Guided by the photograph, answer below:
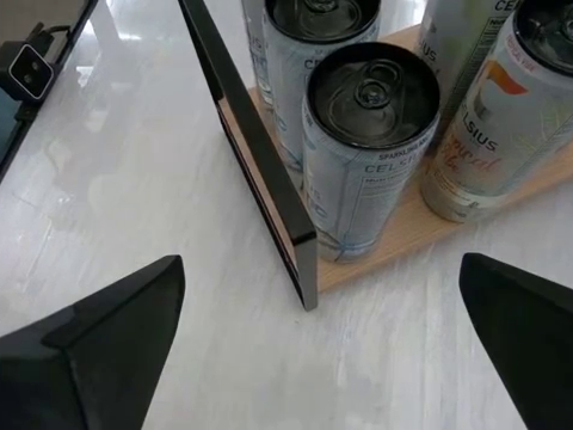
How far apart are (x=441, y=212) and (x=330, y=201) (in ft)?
0.43

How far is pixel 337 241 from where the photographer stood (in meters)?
0.25

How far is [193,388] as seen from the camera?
30.2cm

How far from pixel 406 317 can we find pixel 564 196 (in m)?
0.18

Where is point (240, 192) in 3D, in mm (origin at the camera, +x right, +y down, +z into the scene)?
(-43, -21, 368)

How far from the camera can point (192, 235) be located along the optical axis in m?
0.35

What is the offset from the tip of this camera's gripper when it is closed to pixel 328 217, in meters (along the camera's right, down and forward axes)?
(0.013, -0.017, 0.113)

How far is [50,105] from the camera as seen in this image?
431mm

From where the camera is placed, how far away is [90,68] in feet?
1.48

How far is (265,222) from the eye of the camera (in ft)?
1.16

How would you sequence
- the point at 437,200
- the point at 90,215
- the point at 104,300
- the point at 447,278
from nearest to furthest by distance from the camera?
the point at 104,300, the point at 437,200, the point at 447,278, the point at 90,215

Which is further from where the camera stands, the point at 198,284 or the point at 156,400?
the point at 198,284

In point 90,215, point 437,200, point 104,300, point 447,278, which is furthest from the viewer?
point 90,215

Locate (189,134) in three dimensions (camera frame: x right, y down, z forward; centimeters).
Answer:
(-10.0, -8.3, 40.1)

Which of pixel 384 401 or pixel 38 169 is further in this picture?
pixel 38 169

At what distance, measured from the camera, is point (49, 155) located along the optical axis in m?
0.40

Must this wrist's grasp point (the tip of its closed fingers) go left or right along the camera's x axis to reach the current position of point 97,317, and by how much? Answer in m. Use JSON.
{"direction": "left", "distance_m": 0.044}

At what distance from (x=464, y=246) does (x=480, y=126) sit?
0.15 meters

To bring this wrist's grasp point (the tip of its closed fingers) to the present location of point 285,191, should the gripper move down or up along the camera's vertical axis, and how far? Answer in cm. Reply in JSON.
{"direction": "up", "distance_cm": 2.9}

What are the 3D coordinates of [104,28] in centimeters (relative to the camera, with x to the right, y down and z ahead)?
(-22.5, -23.1, 47.6)

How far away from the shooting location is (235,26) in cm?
45.9

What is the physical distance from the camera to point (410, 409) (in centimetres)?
28.6

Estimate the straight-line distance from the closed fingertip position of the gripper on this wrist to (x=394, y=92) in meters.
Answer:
0.09

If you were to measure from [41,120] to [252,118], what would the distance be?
356 mm

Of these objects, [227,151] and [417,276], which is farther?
[227,151]

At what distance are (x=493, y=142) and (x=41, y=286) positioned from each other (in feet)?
1.23

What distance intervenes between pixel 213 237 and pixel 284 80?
0.618 ft
